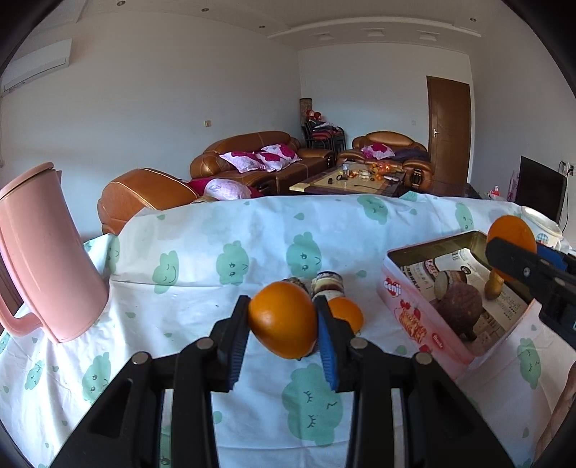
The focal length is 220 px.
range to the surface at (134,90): 1.5 m
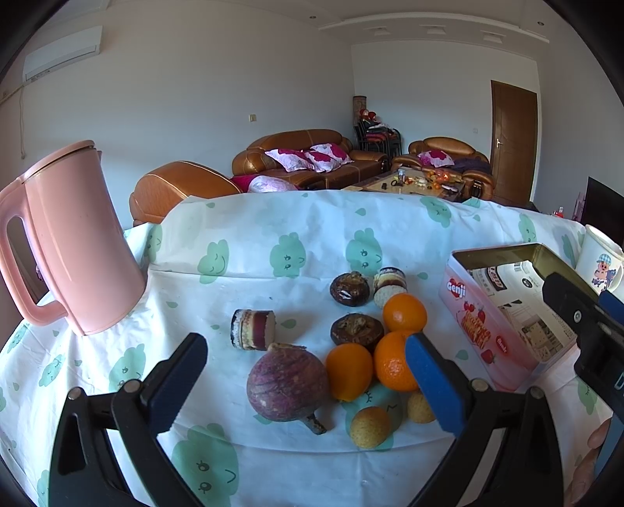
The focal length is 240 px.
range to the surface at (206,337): 0.2 m
